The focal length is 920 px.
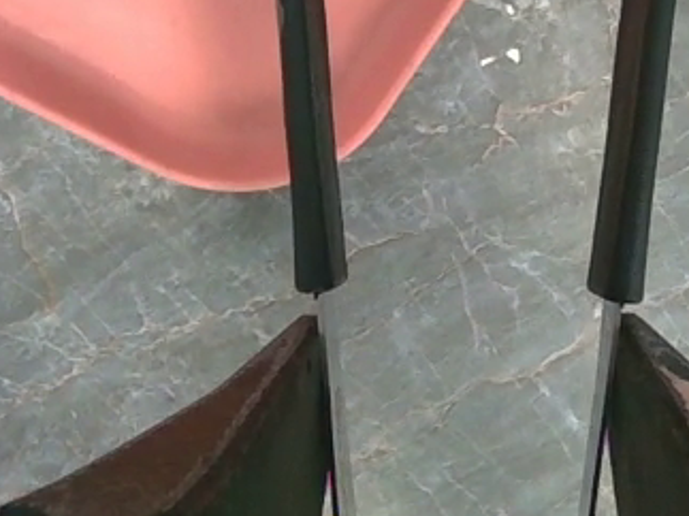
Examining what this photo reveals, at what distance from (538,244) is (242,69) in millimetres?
83

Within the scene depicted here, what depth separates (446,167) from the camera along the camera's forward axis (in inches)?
8.35

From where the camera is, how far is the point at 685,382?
0.11 meters

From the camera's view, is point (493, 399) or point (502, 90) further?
point (493, 399)

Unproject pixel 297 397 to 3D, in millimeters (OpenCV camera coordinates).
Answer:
(-5, 17, 118)

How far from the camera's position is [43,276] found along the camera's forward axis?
21.6 centimetres

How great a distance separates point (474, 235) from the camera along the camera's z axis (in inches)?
8.72

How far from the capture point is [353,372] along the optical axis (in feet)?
0.78

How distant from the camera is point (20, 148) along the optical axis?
0.660ft

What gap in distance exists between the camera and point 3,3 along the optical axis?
184mm

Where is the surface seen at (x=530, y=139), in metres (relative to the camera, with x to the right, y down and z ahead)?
(0.044, -0.028, 0.211)

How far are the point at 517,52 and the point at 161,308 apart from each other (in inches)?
3.97

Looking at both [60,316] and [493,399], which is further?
[493,399]

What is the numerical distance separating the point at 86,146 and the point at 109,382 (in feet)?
0.20

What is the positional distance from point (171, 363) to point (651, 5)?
0.15 metres

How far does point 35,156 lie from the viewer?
20.3 centimetres

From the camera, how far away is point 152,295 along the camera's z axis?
221 mm

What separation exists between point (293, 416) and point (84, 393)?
129 millimetres

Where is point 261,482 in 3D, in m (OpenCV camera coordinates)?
(-0.008, 0.024, 0.100)

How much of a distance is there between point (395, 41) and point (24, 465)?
13.9 cm
